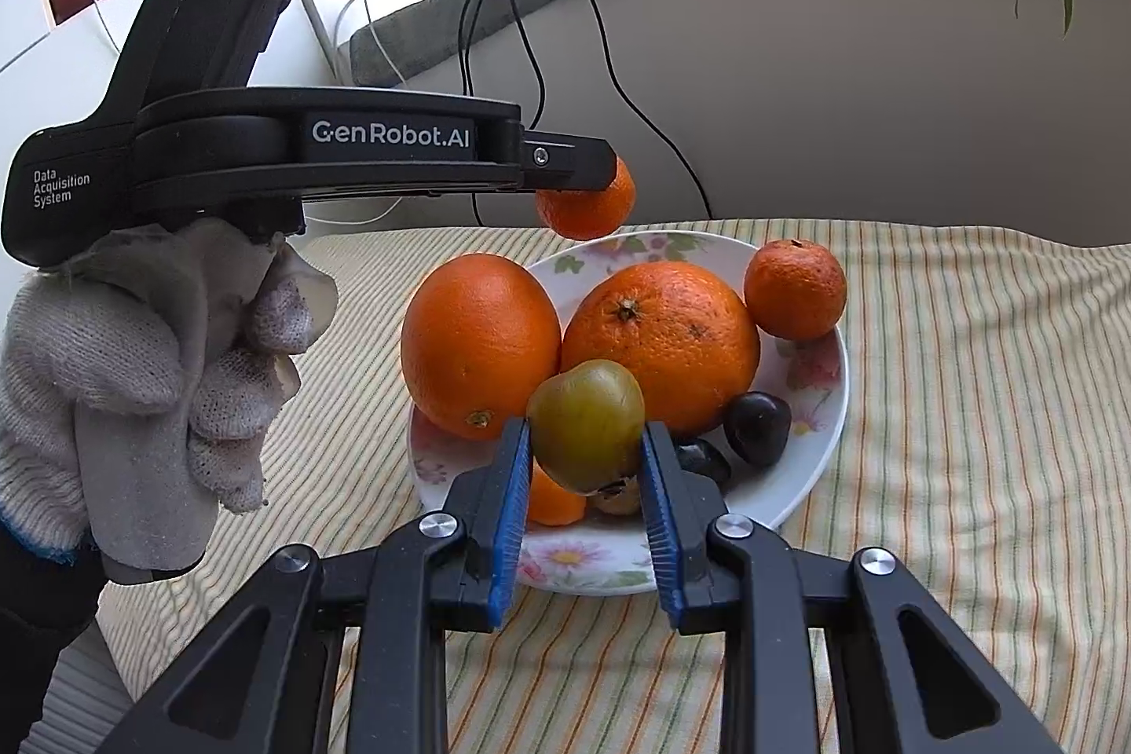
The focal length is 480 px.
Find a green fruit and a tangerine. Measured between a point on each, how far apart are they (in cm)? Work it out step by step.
Green fruit: pixel (586, 416), depth ≈ 10.9 cm
Tangerine: pixel (481, 338), depth ≈ 15.8 cm
Gap across the image ≈ 3.7 cm
Depth gap = 15.8 - 10.9 = 4.9 cm
Distance = sqrt(gap across the image^2 + depth gap^2) = sqrt(3.7^2 + 4.9^2) = 6.1 cm
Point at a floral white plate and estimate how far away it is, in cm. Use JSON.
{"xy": [599, 554], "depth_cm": 13.7}
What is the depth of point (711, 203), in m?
0.445
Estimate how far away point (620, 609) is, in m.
0.142
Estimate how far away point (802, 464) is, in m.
0.134
